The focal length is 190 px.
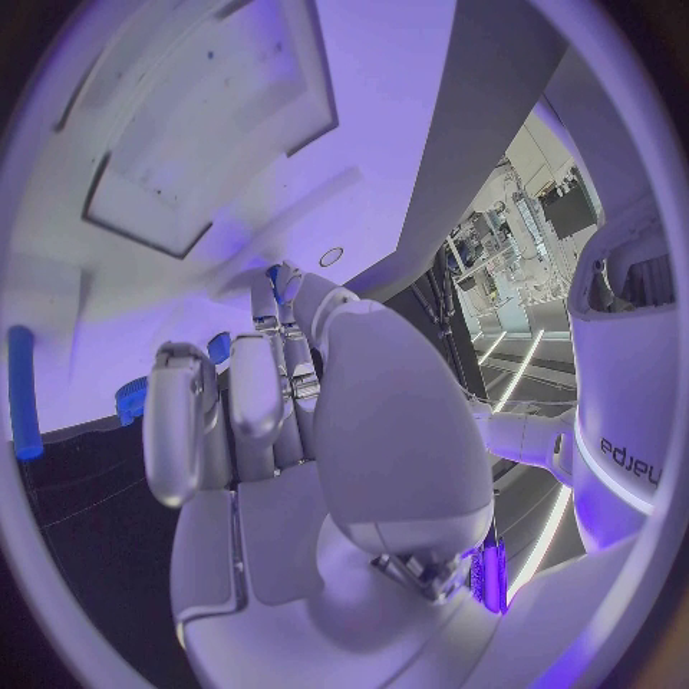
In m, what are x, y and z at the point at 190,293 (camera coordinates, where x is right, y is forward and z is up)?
(-0.087, 0.093, 0.024)

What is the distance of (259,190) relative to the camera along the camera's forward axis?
6.6 cm

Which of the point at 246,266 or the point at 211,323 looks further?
the point at 211,323

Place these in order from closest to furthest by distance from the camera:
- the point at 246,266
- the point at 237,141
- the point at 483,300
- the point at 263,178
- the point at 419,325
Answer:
the point at 237,141, the point at 263,178, the point at 246,266, the point at 419,325, the point at 483,300

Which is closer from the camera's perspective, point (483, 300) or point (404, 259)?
point (404, 259)

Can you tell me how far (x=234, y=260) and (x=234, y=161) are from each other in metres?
0.061

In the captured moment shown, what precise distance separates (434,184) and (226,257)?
6.66 inches

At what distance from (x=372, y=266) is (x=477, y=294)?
3.499 meters

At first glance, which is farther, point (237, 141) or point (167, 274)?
point (167, 274)

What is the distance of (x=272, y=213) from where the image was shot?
0.082 m

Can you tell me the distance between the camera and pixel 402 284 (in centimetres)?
54.3

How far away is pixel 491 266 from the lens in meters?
2.418

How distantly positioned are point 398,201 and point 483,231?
3290 mm

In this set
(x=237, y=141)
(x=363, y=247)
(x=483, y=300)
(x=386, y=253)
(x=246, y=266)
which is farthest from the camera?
(x=483, y=300)

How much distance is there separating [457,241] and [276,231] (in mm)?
3401

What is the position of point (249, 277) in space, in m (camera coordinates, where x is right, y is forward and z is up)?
(-0.058, 0.116, 0.035)

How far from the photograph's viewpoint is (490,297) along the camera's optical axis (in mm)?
2623

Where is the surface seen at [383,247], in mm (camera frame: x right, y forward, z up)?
(54, 212, 90)

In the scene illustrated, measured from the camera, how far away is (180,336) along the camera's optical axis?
4.68 inches

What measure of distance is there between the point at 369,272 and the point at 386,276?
3.81 inches

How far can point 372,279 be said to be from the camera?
0.312 m

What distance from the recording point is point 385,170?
97 millimetres

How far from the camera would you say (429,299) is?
0.679 meters
